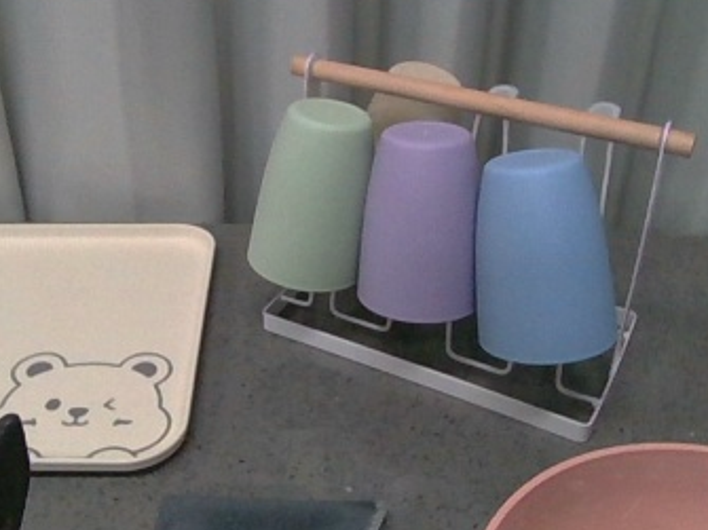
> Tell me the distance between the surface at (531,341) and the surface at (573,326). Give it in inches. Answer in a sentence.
The estimated distance from the surface at (573,326) to the surface at (531,341) is 0.9 inches.
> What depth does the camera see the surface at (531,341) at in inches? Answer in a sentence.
The scene depth at the surface at (531,341) is 18.7 inches.
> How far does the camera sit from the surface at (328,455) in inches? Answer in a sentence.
The distance from the camera to the surface at (328,455) is 19.5 inches.
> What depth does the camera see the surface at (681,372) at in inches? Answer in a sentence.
The distance from the camera to the surface at (681,372) is 22.7 inches.
